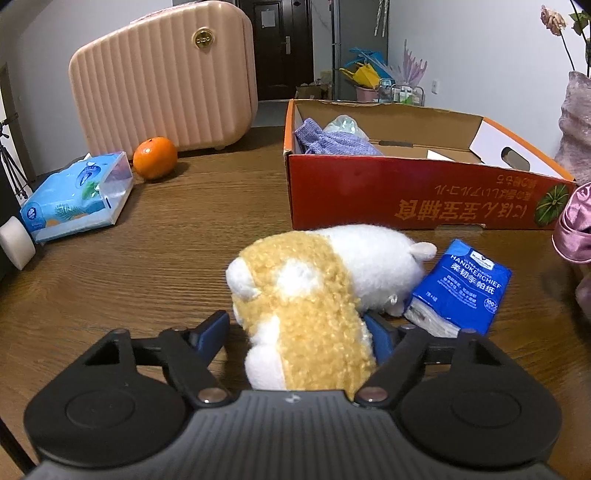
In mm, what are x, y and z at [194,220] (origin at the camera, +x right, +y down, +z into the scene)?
(-98, -26, 258)

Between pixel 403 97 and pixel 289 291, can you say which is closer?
pixel 289 291

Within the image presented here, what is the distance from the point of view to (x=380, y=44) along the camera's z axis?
2.157m

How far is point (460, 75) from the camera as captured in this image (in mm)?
1064

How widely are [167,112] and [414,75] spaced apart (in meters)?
2.058

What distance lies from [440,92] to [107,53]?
5.650ft

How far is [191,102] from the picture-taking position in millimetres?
332

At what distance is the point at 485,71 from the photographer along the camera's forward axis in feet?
2.760

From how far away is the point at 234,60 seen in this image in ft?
0.991

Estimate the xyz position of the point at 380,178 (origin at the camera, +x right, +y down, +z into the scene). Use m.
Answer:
(0.064, -0.051, 0.195)

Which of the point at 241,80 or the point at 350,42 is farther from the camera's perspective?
the point at 350,42

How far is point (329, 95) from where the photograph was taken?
135.92 inches

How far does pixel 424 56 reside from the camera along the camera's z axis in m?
1.435

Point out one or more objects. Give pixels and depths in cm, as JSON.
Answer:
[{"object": "blue handkerchief pack", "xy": [461, 288], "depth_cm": 14.5}, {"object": "tabletop", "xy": [166, 251], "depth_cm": 22.4}, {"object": "stuffed toy", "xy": [314, 291], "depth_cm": 11.7}]

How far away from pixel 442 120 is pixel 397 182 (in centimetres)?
27.5

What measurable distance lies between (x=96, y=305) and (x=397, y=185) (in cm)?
25.8

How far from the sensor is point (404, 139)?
1.276 feet

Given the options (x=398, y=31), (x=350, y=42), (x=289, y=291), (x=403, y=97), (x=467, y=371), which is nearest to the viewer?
(x=467, y=371)
